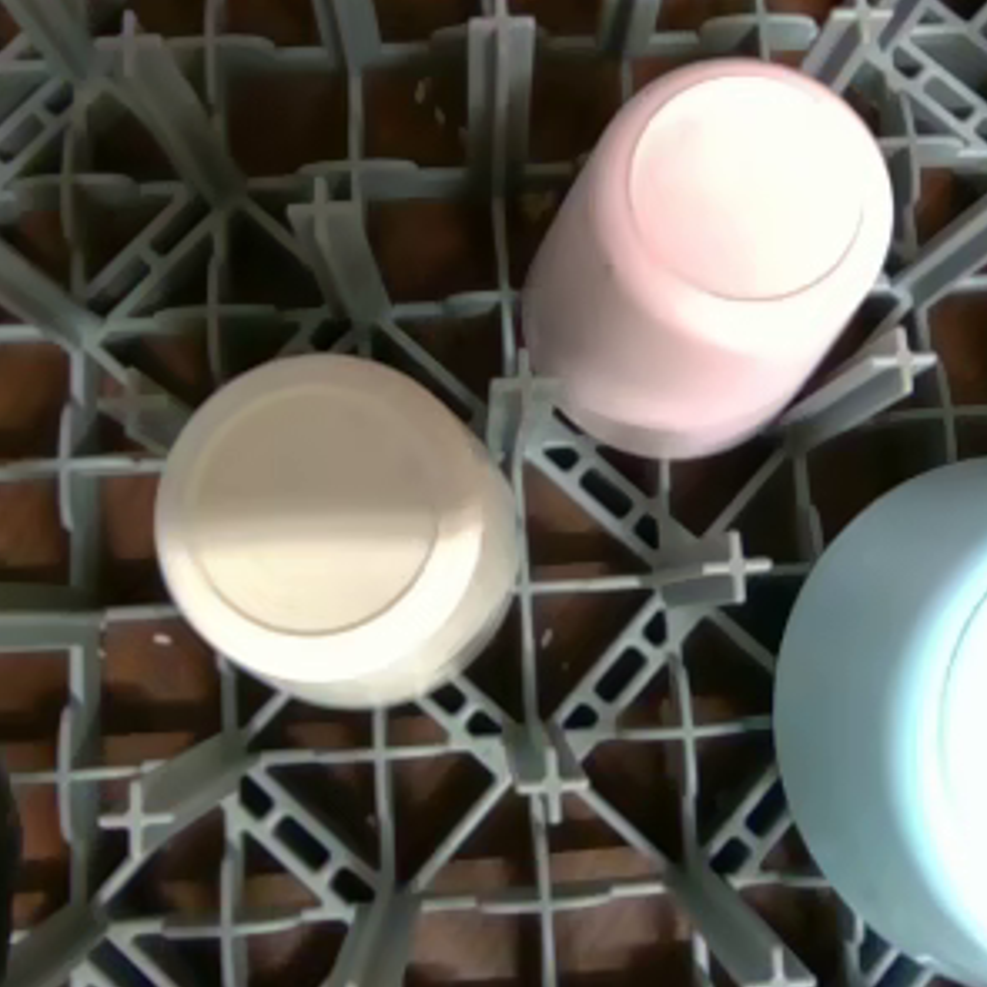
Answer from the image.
In this image, is the pale pink cup at (717, 242) narrower than 0.14 m? Return a boolean. true
Give me the depth of the pale pink cup at (717, 242). Answer in a sentence. It's 0.201 m away.
